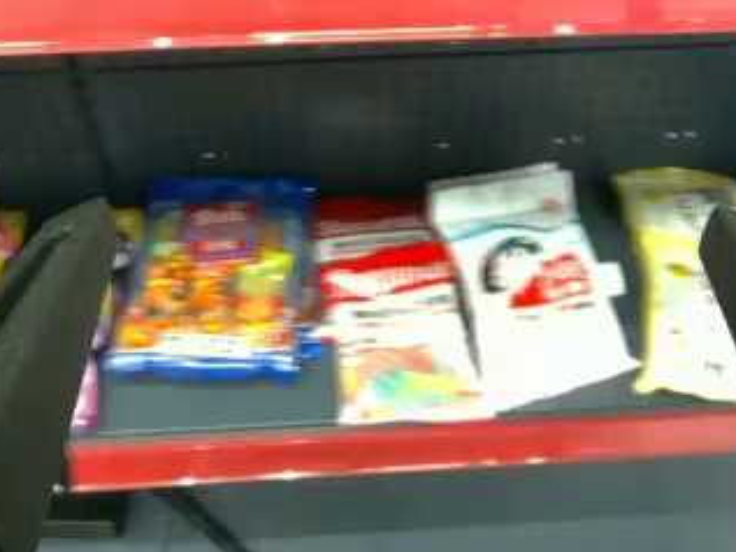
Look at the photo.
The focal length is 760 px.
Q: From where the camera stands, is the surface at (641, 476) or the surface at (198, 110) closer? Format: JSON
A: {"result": "surface at (198, 110)"}
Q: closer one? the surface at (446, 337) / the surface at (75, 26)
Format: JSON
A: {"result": "surface at (75, 26)"}
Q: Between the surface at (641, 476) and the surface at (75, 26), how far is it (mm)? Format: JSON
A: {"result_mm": 937}
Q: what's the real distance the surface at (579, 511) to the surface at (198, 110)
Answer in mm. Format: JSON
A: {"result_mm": 696}
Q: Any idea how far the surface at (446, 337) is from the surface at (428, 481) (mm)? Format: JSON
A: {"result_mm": 424}
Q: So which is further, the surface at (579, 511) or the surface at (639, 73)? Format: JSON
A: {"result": "surface at (579, 511)"}
